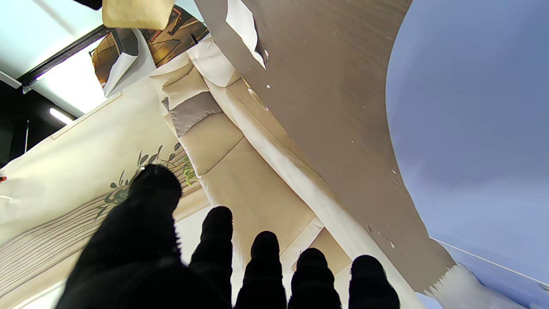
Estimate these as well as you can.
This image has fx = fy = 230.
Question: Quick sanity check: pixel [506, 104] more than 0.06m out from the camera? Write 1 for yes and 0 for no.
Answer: 1

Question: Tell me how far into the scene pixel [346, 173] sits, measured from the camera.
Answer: 0.398m

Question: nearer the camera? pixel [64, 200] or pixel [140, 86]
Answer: pixel [64, 200]

